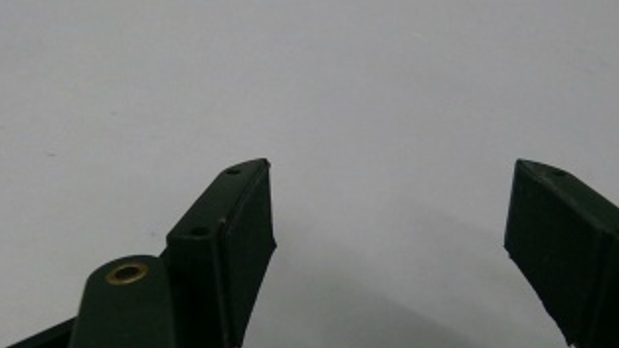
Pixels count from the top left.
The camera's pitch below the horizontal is 48 deg.
